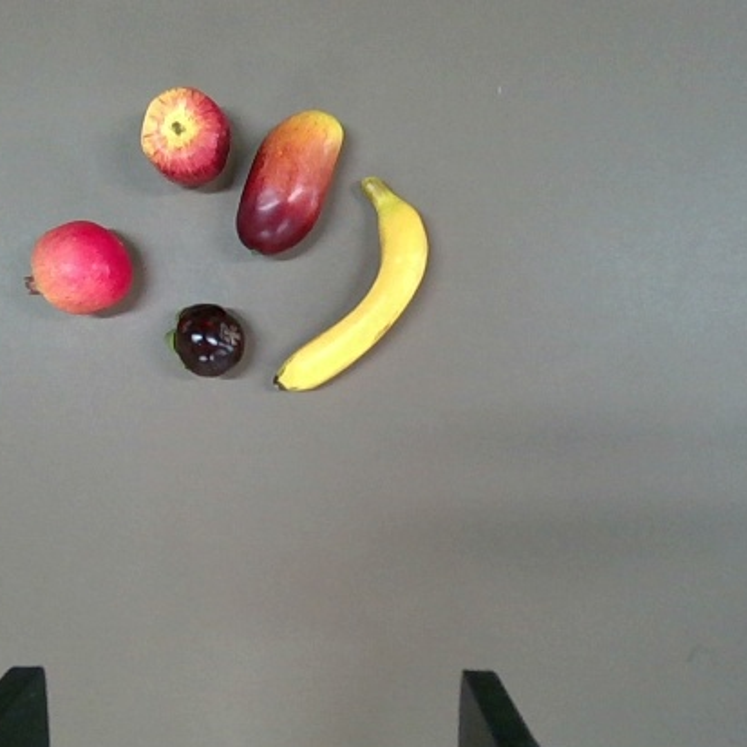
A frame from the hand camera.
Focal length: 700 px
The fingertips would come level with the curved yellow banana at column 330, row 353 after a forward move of 430 millimetres.
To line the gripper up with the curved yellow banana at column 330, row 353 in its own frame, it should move 37 millimetres right and 98 millimetres up.
